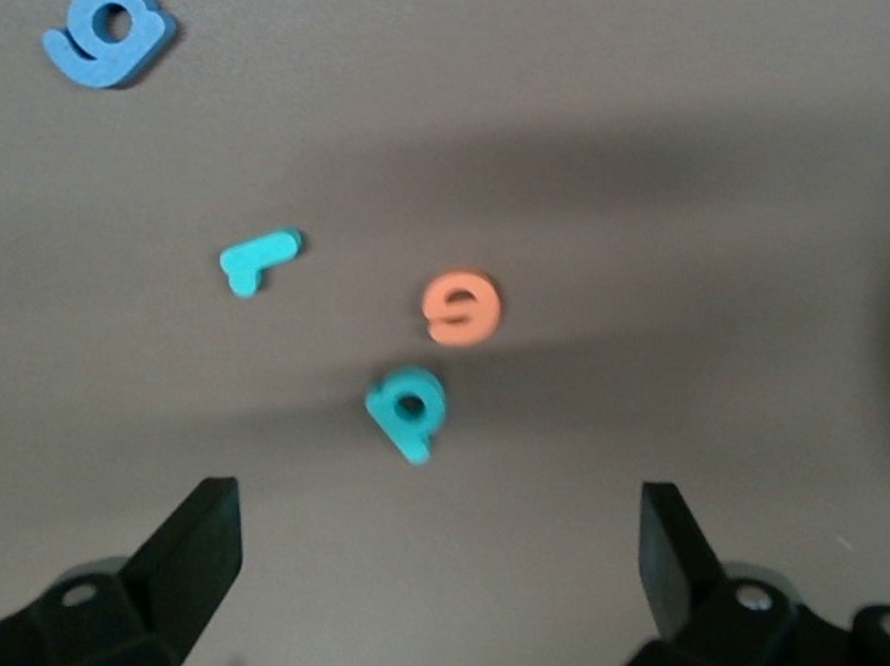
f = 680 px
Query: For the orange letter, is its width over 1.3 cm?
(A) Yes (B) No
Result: (A)
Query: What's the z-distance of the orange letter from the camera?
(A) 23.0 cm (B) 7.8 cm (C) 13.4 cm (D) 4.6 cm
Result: (A)
